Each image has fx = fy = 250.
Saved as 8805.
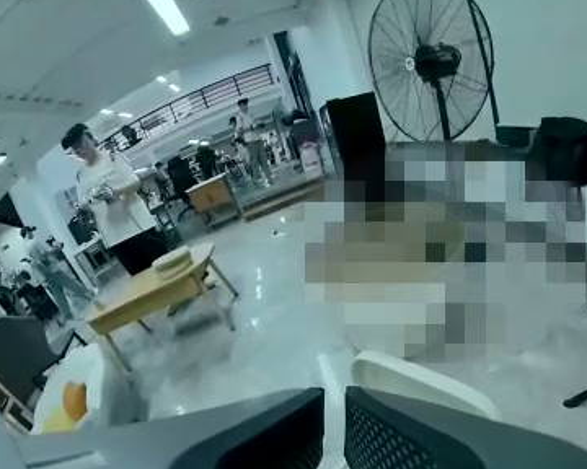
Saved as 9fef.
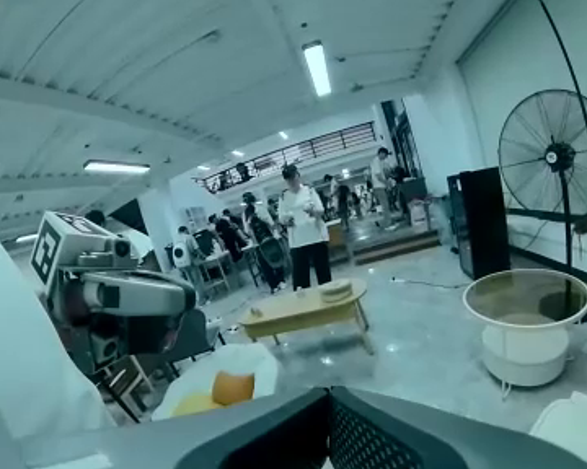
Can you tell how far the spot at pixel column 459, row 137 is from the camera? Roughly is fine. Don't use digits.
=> three hundred one centimetres
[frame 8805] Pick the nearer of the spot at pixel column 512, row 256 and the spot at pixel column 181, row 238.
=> the spot at pixel column 512, row 256
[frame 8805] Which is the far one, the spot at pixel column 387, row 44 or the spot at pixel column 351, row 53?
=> the spot at pixel column 351, row 53
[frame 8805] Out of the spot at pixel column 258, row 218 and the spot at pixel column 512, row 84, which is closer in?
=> the spot at pixel column 512, row 84
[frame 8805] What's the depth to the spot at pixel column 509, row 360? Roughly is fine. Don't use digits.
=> fifty-nine centimetres
